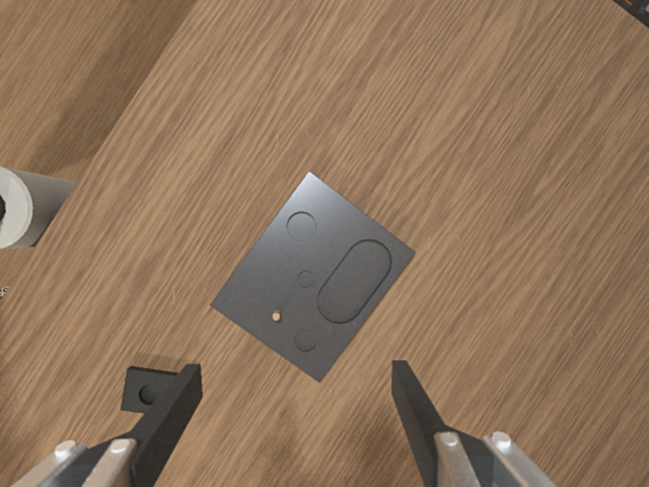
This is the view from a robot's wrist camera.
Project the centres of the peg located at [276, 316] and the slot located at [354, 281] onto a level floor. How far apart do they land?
9.5 cm
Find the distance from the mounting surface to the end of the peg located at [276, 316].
1.6 cm
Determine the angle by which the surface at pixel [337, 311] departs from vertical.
90 degrees
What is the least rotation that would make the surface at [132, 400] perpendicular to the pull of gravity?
0 degrees
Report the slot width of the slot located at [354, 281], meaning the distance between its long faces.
5.4 cm
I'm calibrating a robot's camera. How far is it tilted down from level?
86 degrees
